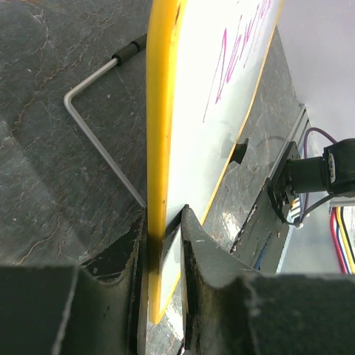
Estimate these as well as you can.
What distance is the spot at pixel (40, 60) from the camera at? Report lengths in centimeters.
18.4cm
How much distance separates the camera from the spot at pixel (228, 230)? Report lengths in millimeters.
354mm
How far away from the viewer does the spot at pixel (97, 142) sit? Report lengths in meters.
0.212m
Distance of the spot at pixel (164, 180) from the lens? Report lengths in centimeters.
9.1cm
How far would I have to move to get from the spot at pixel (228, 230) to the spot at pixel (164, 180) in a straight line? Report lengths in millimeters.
278mm
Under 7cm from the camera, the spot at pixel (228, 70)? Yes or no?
no
